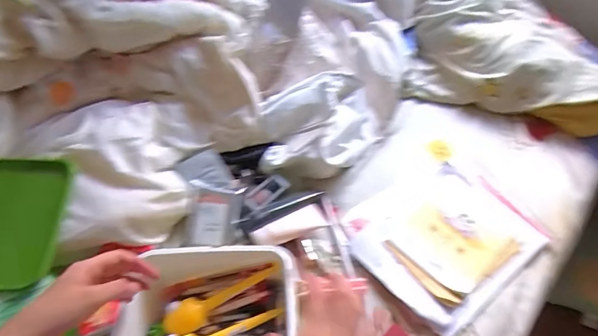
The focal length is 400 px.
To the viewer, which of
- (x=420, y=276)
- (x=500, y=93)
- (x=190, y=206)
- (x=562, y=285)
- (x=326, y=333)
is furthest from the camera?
(x=562, y=285)

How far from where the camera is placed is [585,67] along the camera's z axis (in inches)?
30.19

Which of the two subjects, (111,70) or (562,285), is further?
(562,285)

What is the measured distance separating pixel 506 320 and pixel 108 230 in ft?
1.952

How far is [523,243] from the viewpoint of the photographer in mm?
619

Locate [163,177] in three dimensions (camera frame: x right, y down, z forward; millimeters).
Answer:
(-214, 16, 651)

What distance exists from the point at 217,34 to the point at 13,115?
13.68 inches

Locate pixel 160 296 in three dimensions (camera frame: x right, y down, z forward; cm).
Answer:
(-19.6, 18.5, 57.0)

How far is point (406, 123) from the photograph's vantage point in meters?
0.795

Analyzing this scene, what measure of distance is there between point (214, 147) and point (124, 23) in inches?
9.17

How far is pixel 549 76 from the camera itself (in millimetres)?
764

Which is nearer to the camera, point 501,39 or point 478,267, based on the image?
point 478,267

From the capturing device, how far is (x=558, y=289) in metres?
1.030

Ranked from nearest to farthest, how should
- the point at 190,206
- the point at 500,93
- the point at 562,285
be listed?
the point at 190,206 → the point at 500,93 → the point at 562,285

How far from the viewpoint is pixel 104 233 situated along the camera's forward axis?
57.5cm

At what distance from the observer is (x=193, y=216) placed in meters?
0.624

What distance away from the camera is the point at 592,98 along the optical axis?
29.40 inches

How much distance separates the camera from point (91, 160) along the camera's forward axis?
2.012 ft

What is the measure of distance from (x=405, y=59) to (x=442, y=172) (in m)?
0.281

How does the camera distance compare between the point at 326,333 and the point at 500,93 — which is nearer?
the point at 326,333

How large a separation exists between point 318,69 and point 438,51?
0.289 meters

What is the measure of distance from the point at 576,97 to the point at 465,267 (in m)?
0.442

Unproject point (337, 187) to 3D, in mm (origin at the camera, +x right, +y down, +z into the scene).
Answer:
(69, 35, 699)
